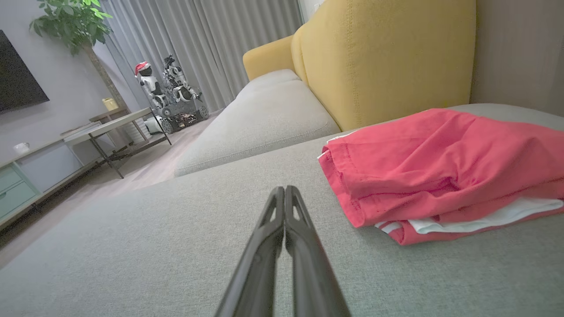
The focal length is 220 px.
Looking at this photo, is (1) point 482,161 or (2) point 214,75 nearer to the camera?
(1) point 482,161

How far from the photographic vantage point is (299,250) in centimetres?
7.0

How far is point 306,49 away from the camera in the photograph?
1.14m

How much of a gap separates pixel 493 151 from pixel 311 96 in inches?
34.00

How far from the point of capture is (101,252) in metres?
0.31

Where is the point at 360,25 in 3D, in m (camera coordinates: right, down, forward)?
(0.166, -0.320, 0.453)

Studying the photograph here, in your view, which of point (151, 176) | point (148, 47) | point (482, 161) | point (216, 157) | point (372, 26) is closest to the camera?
point (482, 161)

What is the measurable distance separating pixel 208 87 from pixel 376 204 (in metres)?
3.90

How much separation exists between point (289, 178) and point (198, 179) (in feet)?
0.70

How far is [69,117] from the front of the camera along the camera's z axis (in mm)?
2405

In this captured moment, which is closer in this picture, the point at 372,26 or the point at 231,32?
the point at 372,26

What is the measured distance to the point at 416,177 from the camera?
0.591ft

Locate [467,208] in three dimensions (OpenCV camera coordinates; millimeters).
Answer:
(149, 26, 171)

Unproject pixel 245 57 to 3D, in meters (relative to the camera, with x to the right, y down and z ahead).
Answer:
(-0.465, -1.484, 2.702)

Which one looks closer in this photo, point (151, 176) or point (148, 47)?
point (151, 176)

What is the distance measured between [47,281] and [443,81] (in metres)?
0.83

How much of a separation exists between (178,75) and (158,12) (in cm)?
93.6

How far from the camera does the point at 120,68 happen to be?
3.25 metres

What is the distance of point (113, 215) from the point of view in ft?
1.37

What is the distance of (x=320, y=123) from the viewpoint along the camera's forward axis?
2.129 ft

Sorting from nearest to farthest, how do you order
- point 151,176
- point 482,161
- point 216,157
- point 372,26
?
point 482,161
point 372,26
point 216,157
point 151,176

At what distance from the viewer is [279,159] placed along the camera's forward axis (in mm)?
403

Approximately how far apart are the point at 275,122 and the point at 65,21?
338.4 cm
